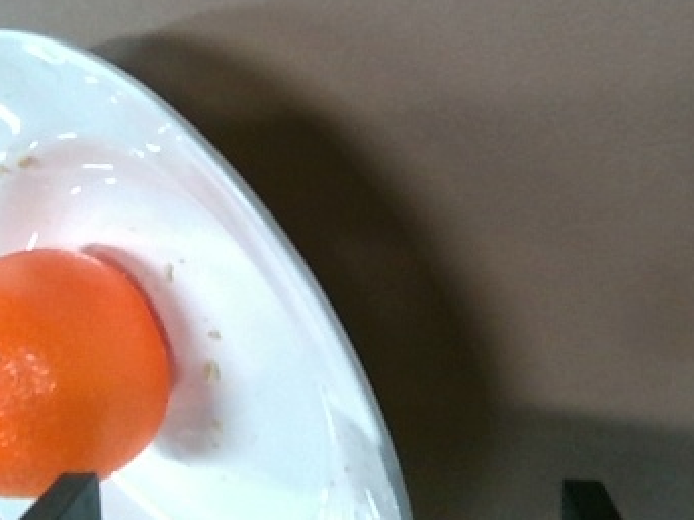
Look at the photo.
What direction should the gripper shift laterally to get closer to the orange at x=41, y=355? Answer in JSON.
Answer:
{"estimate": "left"}
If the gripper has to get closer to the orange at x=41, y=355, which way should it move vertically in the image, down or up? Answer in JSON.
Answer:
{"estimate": "up"}
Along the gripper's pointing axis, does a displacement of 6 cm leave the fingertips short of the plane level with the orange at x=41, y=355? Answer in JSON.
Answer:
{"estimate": false}
